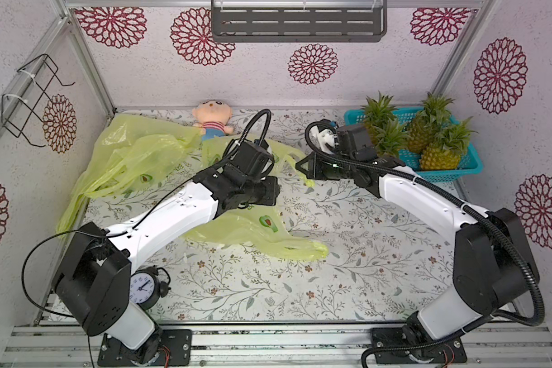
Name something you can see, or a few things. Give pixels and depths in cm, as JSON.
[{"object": "pineapple", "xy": [445, 153], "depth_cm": 95.2}]
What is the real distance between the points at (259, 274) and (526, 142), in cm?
74.8
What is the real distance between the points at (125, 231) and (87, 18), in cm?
79.3
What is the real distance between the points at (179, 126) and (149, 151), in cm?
13.6
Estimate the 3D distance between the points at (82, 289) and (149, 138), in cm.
60.6
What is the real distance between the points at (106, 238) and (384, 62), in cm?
102.0
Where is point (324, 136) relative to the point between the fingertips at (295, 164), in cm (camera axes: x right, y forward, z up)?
6.3, -5.9, 7.1
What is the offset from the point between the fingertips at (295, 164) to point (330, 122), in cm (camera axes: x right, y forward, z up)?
7.8, -6.3, 10.5
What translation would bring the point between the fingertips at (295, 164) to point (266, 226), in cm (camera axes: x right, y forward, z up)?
-7.8, -5.3, -14.8
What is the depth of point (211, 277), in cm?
85.9
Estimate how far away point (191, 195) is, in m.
0.560
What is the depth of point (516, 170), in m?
0.884
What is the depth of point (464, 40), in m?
1.038
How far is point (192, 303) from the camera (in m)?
0.820
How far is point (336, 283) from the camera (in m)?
0.849
